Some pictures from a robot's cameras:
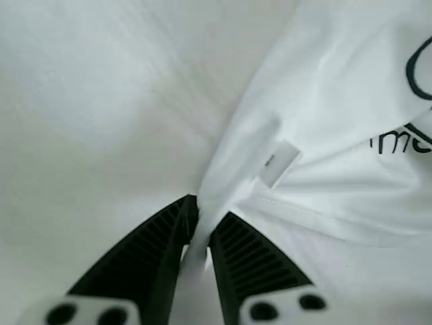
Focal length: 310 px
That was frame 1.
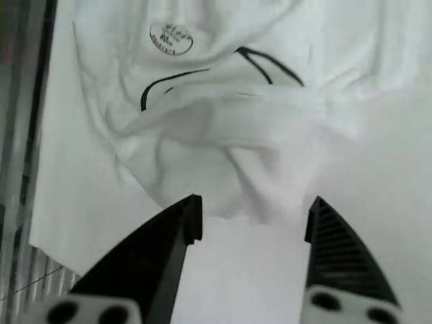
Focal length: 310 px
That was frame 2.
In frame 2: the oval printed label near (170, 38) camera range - 18.7 cm.
